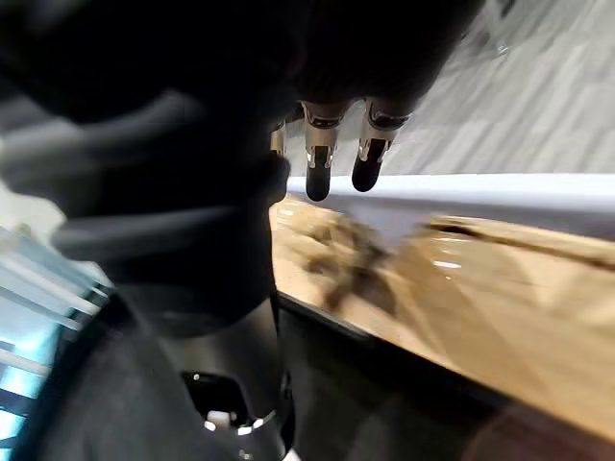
Does the camera see point <528, 285> at a greater distance than point <331, 405>? -> no
From the camera, how far is point <404, 112> (m)? -> 0.083
How far does the camera sit from point <389, 224> (m)? -> 0.204
